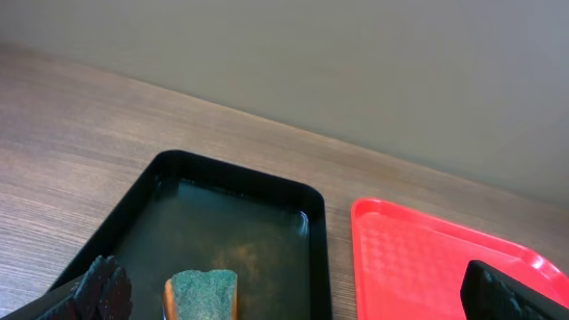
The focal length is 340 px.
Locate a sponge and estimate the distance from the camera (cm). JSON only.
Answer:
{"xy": [204, 305], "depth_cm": 23.9}

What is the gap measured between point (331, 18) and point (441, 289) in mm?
419

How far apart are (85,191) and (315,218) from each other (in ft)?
0.777

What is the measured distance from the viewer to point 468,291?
0.091m

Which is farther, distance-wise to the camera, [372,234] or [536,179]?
[536,179]

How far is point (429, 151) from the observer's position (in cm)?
63.8

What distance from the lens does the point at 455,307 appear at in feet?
1.118

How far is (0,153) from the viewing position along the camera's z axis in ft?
1.159

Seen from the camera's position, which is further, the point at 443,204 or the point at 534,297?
the point at 443,204

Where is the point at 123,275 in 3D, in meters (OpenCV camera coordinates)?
(-0.045, 0.032, 0.095)

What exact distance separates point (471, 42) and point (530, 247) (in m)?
0.334

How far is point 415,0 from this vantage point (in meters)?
0.512

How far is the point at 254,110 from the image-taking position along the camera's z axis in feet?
2.049

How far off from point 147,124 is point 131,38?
0.190 m

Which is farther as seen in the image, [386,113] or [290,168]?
[386,113]

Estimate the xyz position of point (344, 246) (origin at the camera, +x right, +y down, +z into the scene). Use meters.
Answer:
(0.067, 0.097, 0.375)

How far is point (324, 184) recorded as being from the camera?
480 millimetres

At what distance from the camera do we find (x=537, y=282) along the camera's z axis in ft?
1.371
